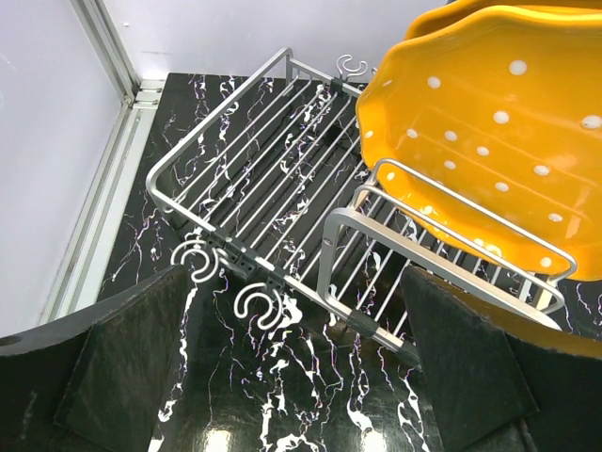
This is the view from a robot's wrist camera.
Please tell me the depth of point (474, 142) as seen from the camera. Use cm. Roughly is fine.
About 22 centimeters
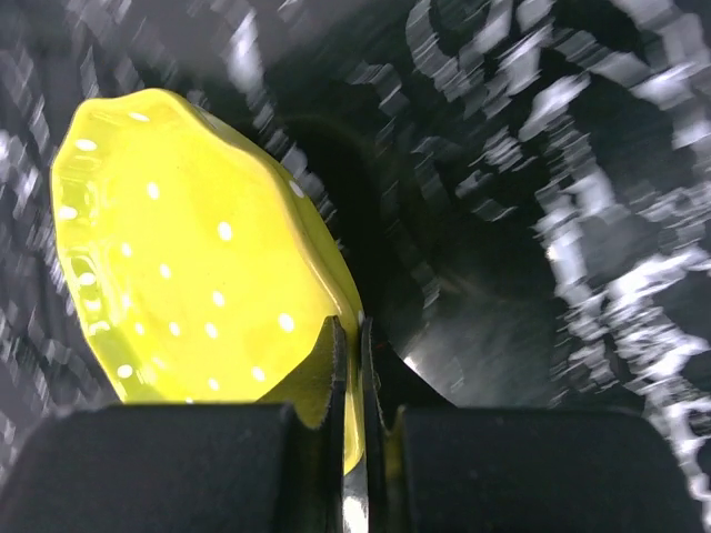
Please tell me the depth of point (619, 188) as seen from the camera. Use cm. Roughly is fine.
About 16 centimeters
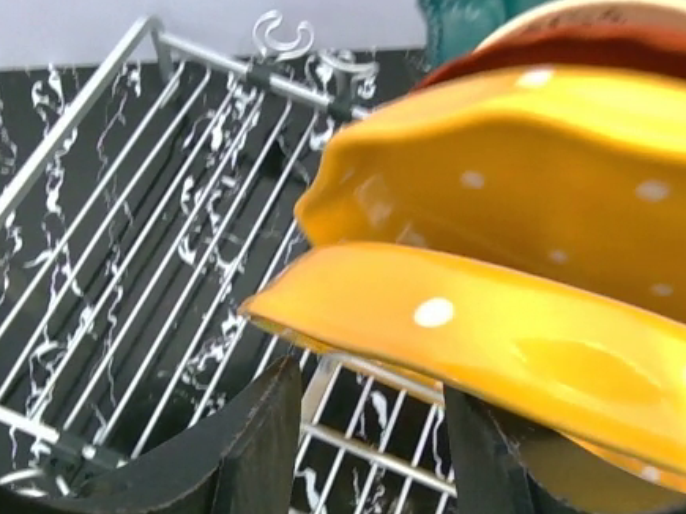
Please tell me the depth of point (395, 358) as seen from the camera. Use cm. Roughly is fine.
About 11 centimeters
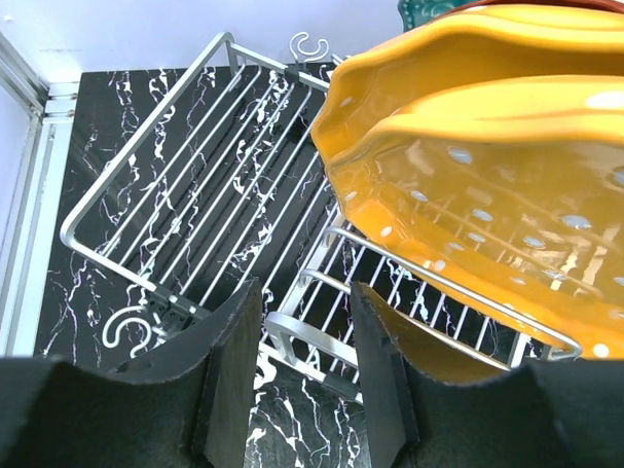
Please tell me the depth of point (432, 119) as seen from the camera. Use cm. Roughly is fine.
About 11 centimeters
